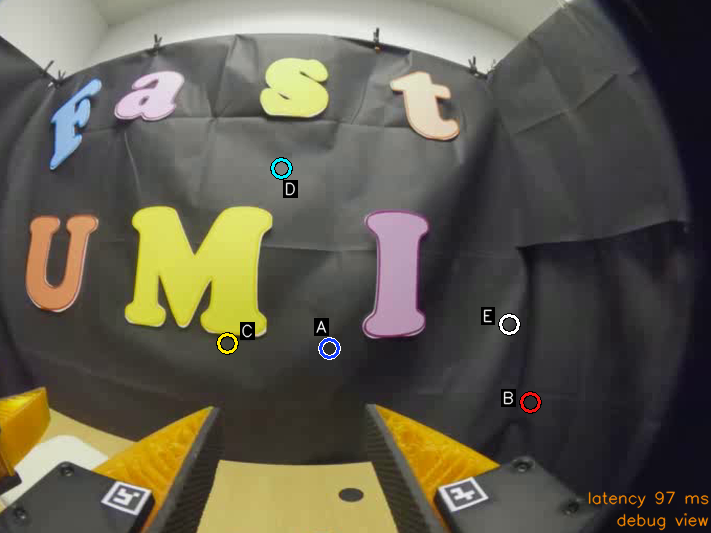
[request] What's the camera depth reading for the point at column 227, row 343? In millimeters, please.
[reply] 672 mm.
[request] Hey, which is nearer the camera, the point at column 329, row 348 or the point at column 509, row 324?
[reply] The point at column 329, row 348.
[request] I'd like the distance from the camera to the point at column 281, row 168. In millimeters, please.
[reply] 795 mm.
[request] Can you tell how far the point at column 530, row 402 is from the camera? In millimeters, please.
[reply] 781 mm.
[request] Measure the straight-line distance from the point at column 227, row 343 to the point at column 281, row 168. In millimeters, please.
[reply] 506 mm.
